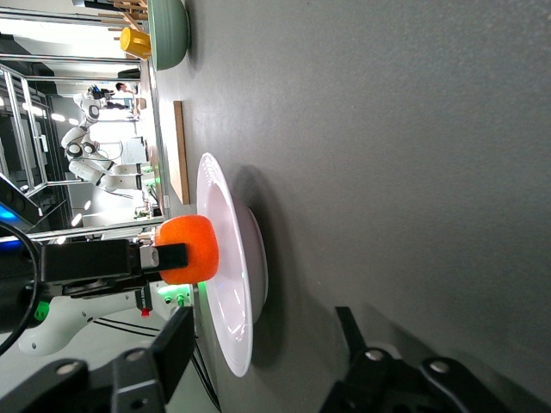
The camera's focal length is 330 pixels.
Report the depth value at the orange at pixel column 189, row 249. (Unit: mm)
~329 mm
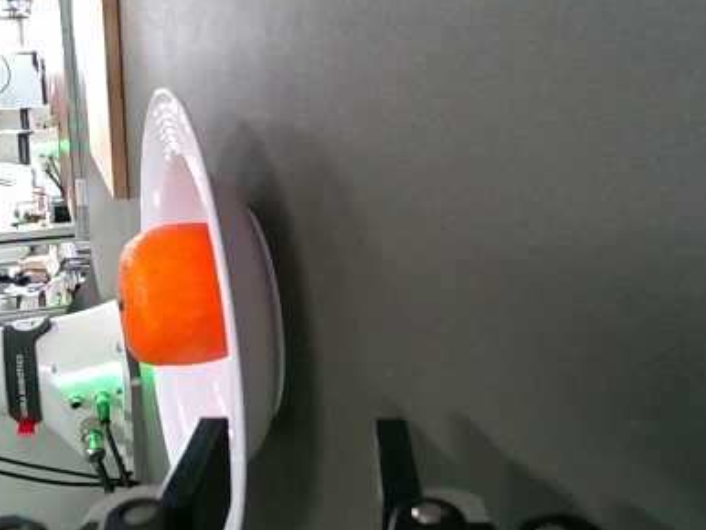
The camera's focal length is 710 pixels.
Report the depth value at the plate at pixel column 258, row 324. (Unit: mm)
~269 mm
